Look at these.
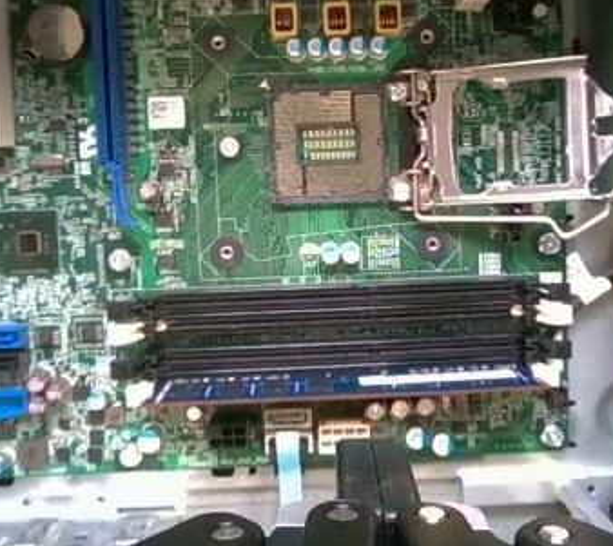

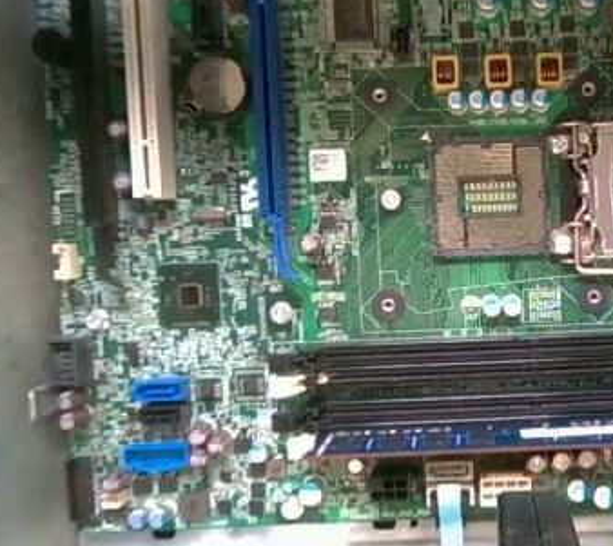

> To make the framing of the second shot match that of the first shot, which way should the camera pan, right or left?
Right
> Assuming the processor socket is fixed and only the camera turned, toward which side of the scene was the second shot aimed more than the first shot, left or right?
Left
